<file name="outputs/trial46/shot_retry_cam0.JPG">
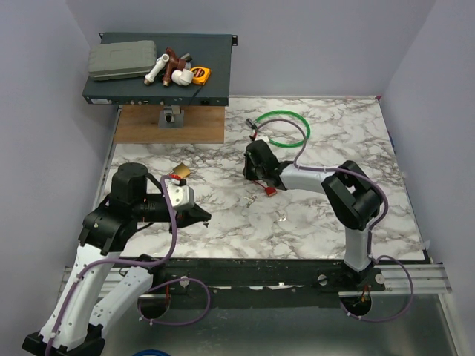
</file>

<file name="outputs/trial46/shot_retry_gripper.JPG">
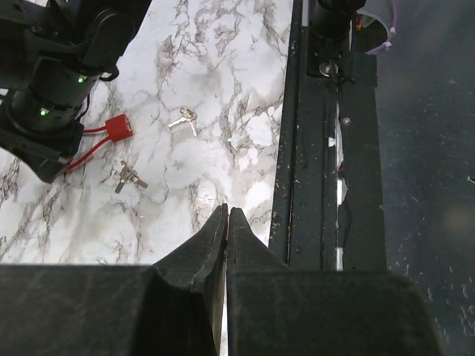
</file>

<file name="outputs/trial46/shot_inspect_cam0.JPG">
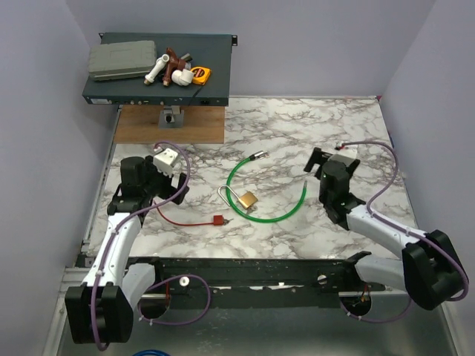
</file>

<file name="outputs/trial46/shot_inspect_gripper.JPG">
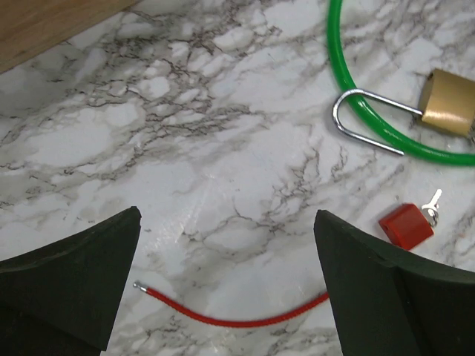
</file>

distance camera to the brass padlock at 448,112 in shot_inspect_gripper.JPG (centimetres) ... 26.5
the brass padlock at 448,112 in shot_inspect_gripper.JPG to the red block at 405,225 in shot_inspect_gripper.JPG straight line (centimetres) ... 11.4
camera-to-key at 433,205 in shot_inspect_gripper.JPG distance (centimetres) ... 27.0
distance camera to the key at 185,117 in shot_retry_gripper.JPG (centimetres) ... 49.0
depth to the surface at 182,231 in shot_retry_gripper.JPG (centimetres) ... 42.4
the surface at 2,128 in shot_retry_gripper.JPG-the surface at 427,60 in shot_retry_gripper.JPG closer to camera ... surface at 2,128 in shot_retry_gripper.JPG
